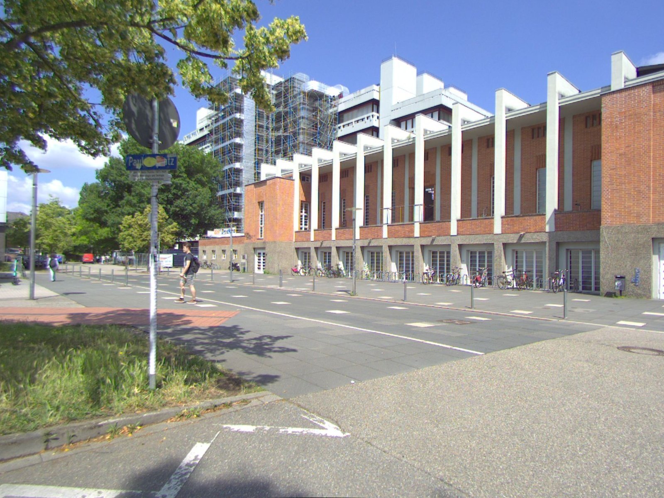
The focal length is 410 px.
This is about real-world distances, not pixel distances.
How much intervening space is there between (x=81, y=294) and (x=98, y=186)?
56258 millimetres

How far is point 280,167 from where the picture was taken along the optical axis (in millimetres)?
42832

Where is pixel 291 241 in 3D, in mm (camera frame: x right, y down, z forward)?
(-3999, -679, 40086)

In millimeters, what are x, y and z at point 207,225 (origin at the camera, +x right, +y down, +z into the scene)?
(-19855, -3499, 64514)

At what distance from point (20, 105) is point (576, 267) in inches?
975

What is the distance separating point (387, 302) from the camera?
14.6 m

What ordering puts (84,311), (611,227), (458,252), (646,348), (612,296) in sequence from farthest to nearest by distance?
(458,252) > (611,227) > (612,296) > (84,311) > (646,348)

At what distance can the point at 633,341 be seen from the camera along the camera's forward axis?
27.1 ft

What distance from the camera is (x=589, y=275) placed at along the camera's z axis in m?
22.0

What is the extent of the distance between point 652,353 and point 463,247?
20.3 m

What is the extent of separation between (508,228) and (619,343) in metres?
17.3

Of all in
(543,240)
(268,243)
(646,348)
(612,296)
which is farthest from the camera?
(268,243)

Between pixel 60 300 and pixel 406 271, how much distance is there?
21.3 meters

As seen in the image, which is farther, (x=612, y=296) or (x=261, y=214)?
(x=261, y=214)

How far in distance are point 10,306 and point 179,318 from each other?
17.1ft

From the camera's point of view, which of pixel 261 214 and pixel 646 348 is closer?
pixel 646 348

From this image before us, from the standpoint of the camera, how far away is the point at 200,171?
68422mm

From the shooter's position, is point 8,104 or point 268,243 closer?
point 8,104

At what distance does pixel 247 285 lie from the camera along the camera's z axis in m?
21.9

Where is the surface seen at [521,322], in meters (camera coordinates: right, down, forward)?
(4.75, 1.78, 10.38)

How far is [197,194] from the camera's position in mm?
60544

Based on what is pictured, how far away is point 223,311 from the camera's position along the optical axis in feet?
34.2

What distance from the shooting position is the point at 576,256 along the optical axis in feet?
73.6
